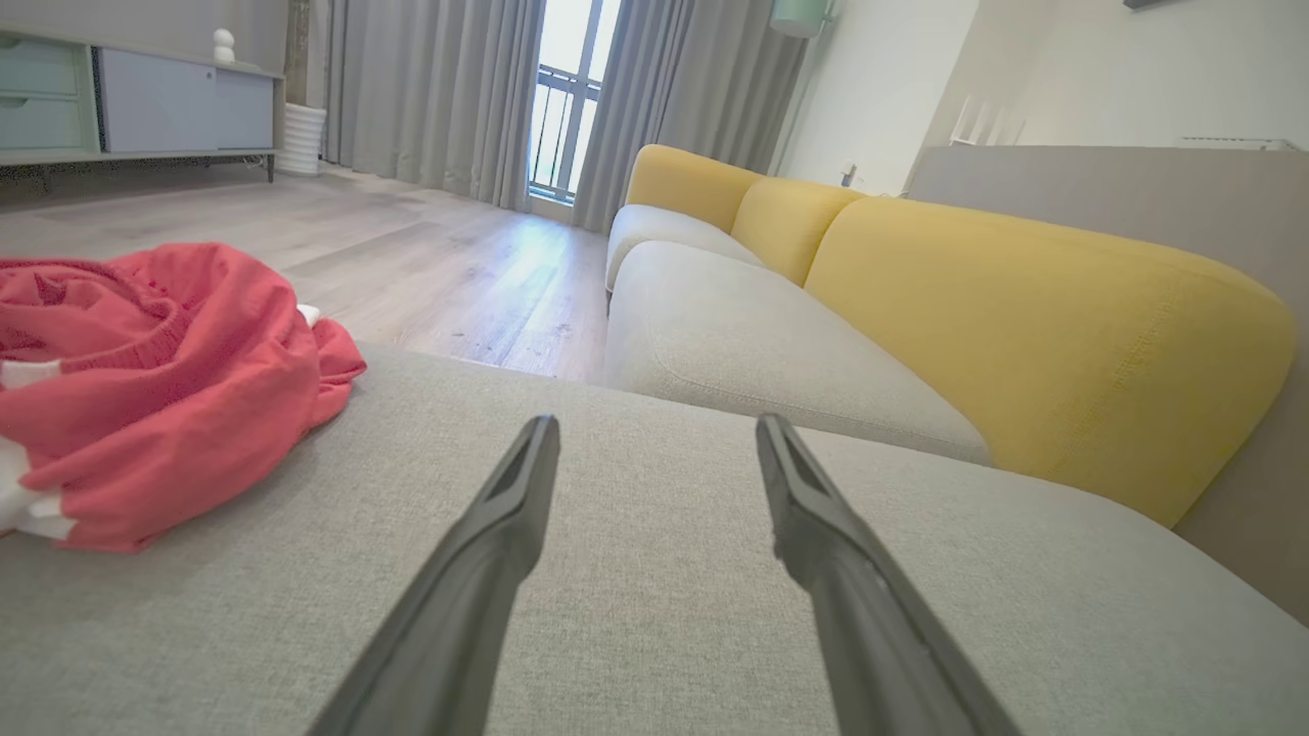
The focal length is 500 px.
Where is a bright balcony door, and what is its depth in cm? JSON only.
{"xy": [562, 102], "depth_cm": 344.7}
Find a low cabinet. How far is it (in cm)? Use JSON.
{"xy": [154, 102], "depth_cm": 164.0}
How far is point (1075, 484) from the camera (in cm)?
70.8
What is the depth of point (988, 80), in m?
1.650
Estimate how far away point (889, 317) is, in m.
1.178
